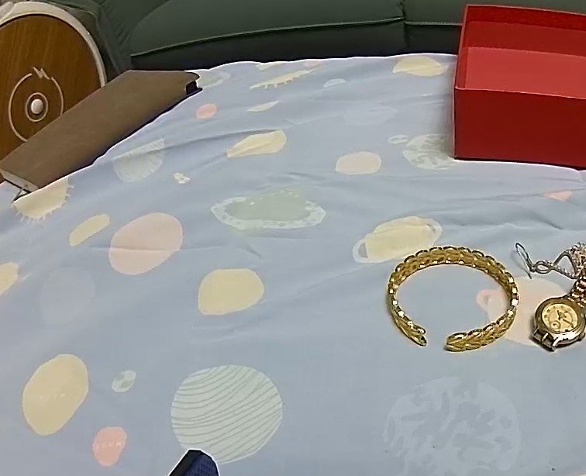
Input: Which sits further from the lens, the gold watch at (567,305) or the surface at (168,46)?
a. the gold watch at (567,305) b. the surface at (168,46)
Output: b.
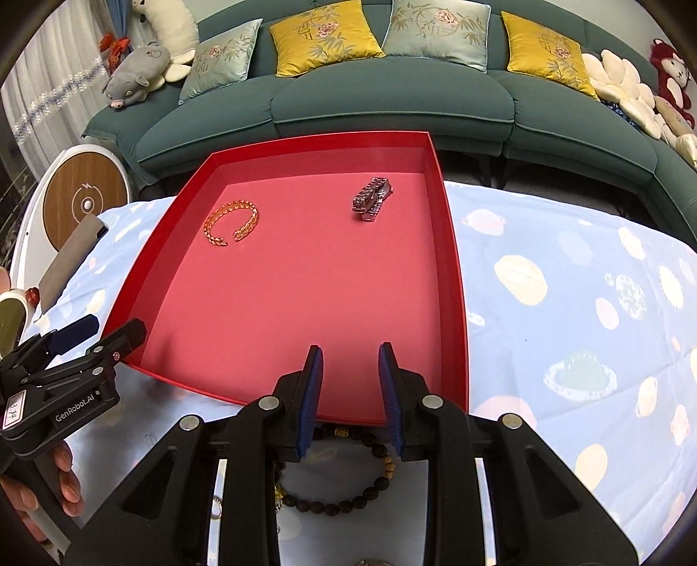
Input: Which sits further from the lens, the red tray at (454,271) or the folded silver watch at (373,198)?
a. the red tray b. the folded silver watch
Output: b.
